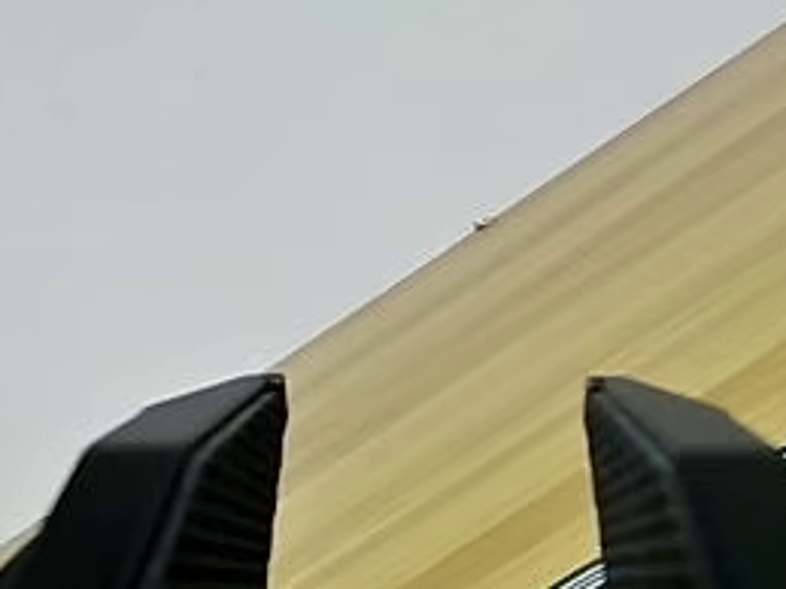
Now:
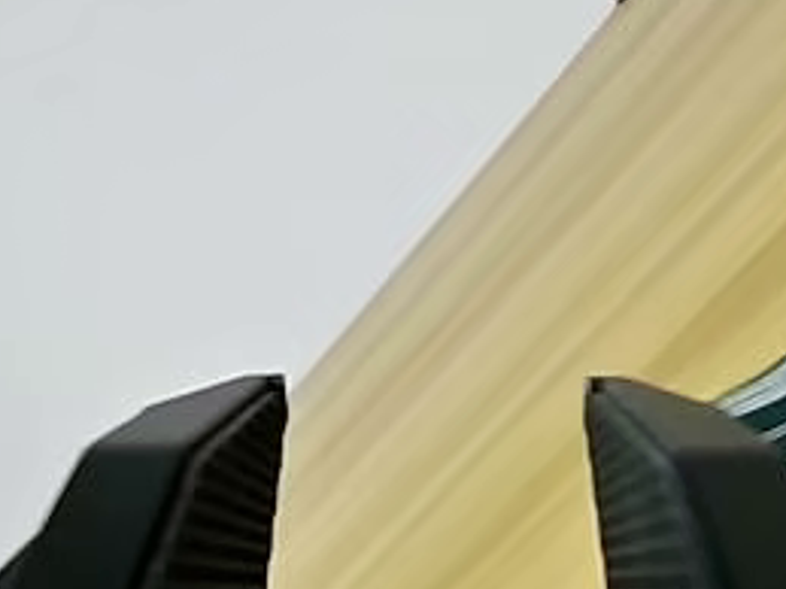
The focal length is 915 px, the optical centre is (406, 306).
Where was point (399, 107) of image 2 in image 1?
[229, 268]
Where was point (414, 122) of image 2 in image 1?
[240, 285]
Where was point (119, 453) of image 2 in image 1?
on the gripper
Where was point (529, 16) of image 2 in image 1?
[364, 224]
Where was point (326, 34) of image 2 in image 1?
[180, 187]
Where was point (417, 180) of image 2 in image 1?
[229, 336]
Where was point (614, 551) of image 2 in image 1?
on the gripper
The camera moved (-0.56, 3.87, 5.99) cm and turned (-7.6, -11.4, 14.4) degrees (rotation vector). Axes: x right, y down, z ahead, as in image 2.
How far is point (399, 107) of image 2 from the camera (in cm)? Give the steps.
Same point in image 1: (229, 268)
Lens distortion: small
Corrected for the turn = (229, 268) rotated by (7.6, 11.4, -14.4) degrees = (392, 170)
Disparity in y = 170 - 107 = 63 px
Pixels from centre = 170 - 306 = -136 px
Depth = (focal length · move down - pixels from centre · move ahead) / disparity = (915 · 3.87 - (-136) · 5.99) / 63 = (3541.05 - (-814.64)) / 63 = 4355.69 / 63 = 69.1 cm
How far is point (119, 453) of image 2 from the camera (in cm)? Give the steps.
Same point in image 1: it moves with the camera, so can't triangulate
Depth by eye ≈ 7.2 cm
